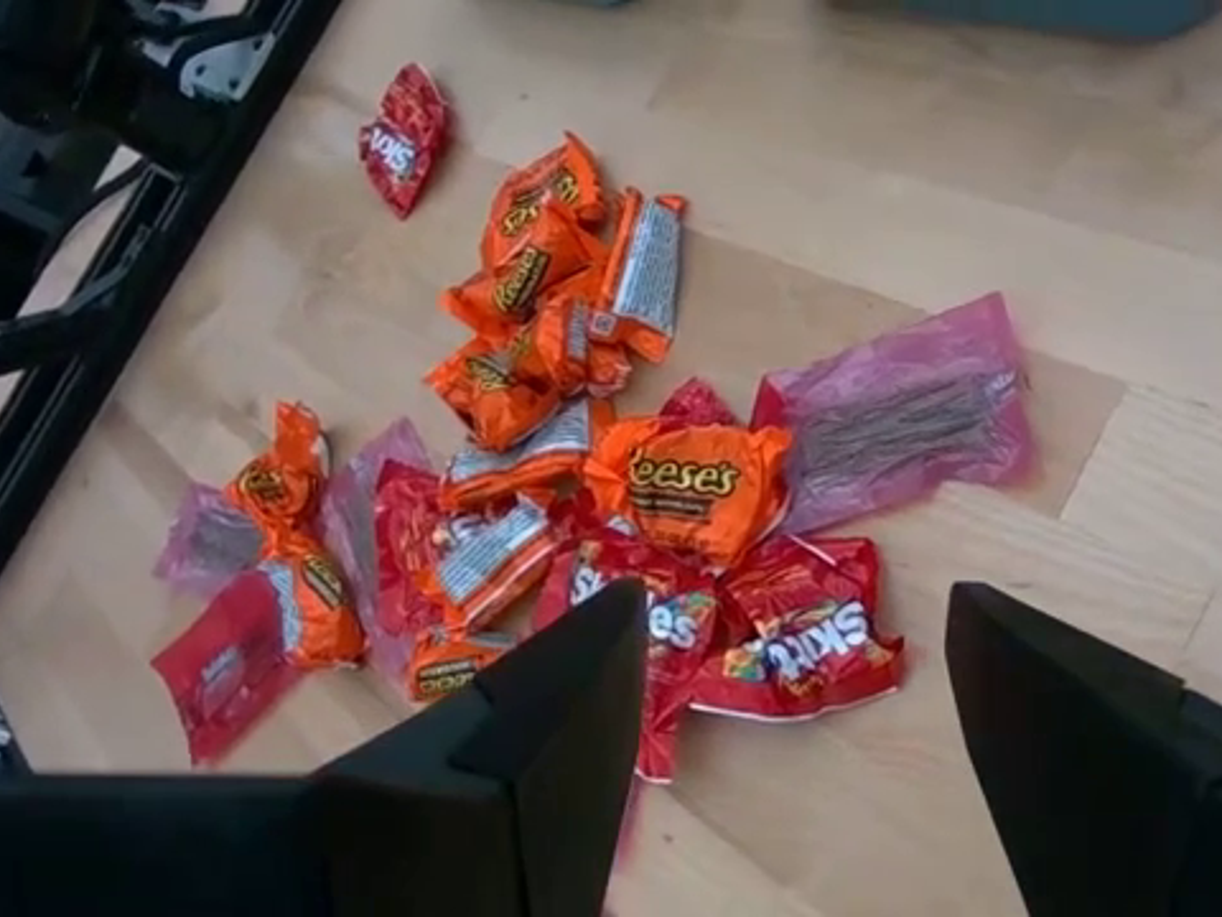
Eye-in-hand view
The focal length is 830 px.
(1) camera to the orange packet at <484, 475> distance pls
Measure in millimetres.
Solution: 333 millimetres
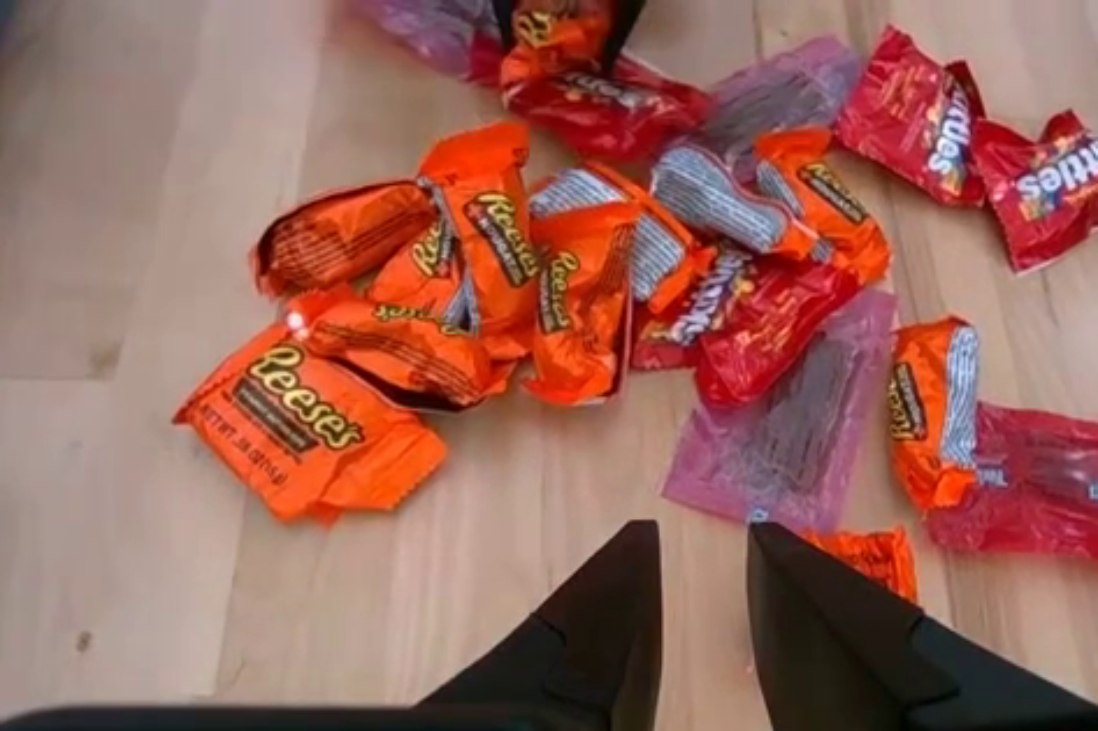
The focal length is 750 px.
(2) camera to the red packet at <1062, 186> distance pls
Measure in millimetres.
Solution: 319 millimetres
